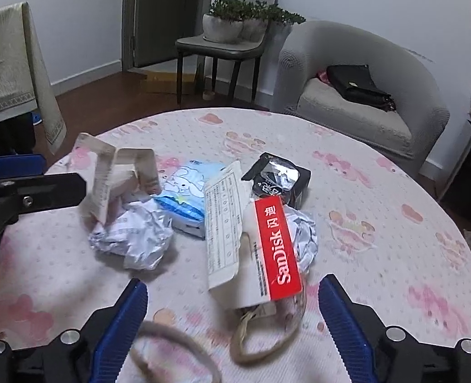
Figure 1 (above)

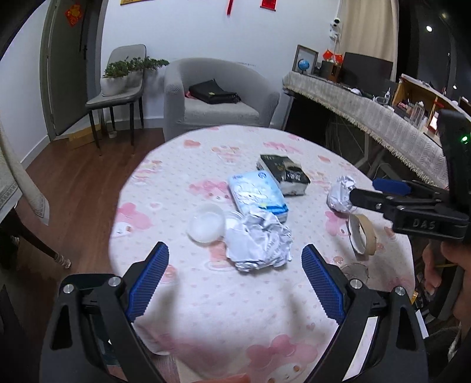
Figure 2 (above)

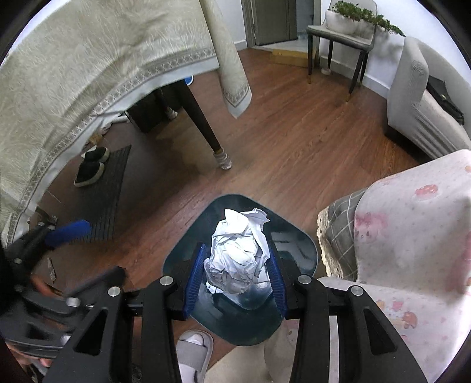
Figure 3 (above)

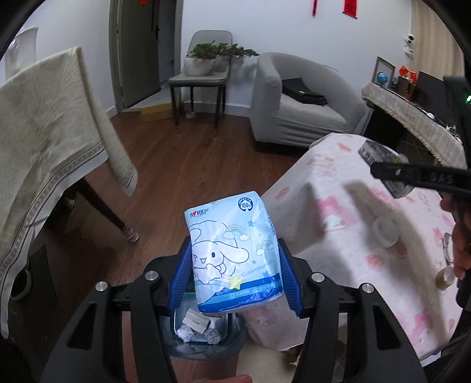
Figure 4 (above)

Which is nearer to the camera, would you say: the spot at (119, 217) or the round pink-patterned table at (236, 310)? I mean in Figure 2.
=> The round pink-patterned table at (236, 310)
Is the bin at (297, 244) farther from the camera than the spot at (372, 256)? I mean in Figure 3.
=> Yes
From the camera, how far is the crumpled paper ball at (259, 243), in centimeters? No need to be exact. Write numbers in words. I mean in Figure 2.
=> Fourteen centimetres
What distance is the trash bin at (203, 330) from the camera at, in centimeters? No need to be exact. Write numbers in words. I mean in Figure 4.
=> Forty-four centimetres
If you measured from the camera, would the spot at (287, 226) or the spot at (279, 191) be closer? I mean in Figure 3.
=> The spot at (287, 226)
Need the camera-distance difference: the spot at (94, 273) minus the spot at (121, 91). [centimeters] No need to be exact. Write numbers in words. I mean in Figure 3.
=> Thirty-three centimetres
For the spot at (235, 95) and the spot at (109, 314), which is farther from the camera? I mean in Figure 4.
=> The spot at (235, 95)
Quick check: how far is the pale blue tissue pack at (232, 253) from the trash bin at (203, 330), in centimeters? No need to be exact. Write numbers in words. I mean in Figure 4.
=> Fifty-one centimetres
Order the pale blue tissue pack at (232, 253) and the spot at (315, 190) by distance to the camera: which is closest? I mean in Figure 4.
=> The pale blue tissue pack at (232, 253)
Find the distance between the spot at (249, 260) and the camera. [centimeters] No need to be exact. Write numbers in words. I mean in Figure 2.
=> Fourteen centimetres
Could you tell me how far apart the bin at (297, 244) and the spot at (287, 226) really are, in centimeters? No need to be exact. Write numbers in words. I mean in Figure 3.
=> Five centimetres
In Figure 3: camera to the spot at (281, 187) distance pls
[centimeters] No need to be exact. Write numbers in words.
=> Sixty-five centimetres
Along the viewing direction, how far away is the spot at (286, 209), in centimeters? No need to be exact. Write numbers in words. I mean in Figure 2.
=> Twenty centimetres
